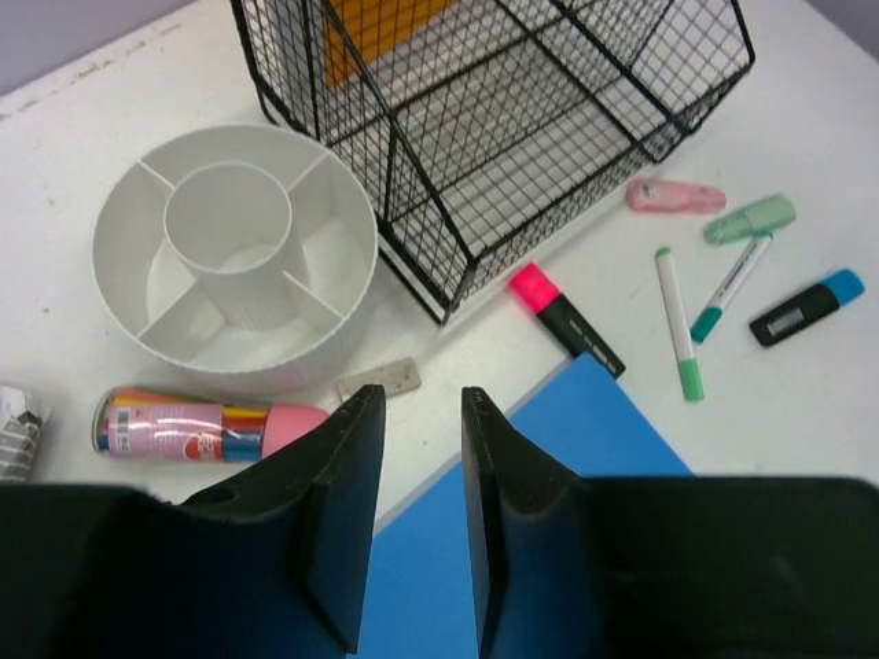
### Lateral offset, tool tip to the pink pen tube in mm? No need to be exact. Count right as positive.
-130

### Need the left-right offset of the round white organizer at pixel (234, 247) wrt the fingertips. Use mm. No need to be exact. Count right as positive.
-111

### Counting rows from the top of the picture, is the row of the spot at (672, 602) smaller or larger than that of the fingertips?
larger

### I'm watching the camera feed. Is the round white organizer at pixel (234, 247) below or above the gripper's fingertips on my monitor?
above

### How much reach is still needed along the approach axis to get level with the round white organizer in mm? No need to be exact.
147

